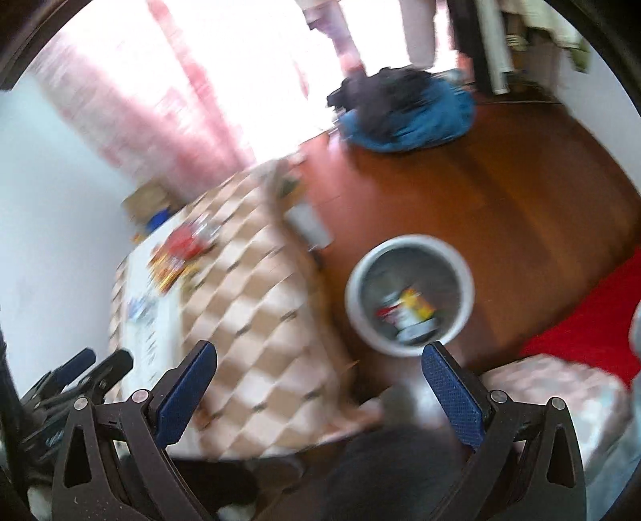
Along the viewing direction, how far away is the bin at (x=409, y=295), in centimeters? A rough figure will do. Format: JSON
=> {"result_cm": 69}
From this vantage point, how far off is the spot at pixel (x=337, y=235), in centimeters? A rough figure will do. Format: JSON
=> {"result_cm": 92}
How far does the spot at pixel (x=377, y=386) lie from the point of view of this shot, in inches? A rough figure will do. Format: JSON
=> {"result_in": 26}
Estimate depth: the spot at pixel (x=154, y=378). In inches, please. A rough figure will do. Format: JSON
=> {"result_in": 16}
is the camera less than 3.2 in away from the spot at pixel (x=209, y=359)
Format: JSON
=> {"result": false}
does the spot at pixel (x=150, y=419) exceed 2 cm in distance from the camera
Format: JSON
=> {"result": true}
